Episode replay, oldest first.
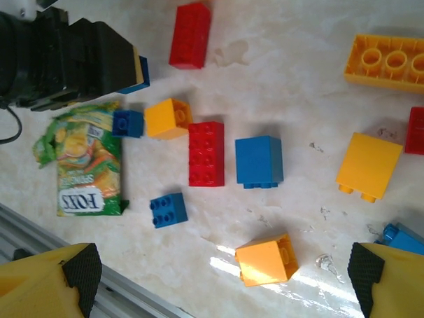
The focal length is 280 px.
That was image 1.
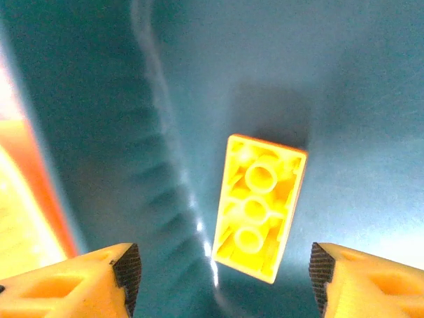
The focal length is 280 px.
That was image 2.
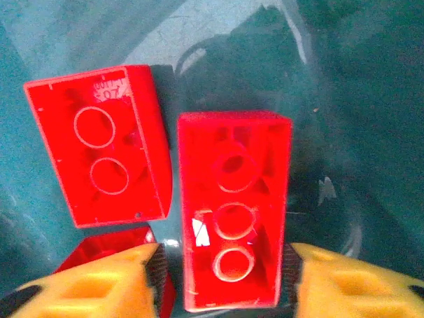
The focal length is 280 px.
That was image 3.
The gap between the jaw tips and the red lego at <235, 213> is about 0.7 inches.
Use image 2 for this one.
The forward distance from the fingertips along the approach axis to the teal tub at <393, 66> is 1.5 inches.
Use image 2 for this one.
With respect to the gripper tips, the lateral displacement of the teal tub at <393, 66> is 2.5 inches to the right.
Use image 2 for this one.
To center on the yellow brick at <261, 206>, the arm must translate right.
